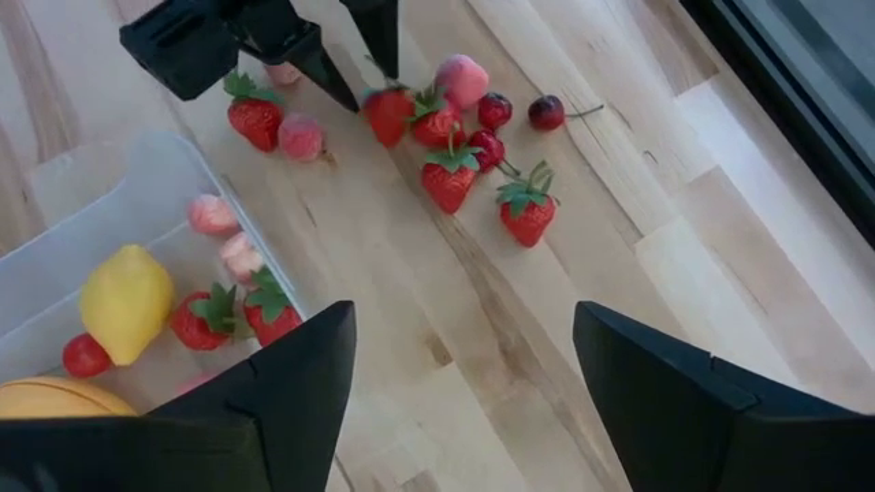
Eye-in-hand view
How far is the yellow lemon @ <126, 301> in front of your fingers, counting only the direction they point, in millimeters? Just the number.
108

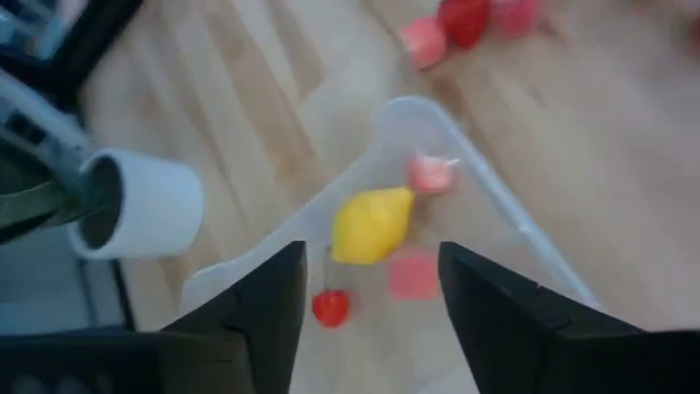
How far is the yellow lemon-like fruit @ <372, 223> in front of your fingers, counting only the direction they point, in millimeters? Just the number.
95

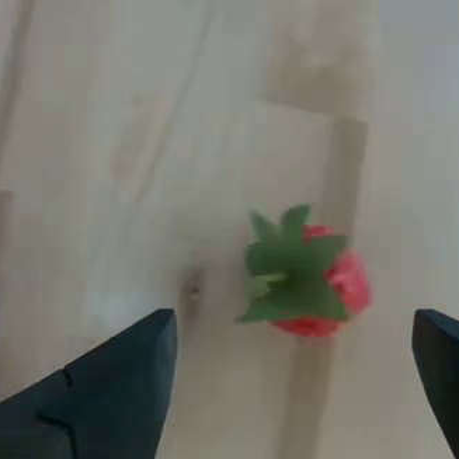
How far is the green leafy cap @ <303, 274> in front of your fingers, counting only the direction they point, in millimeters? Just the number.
24

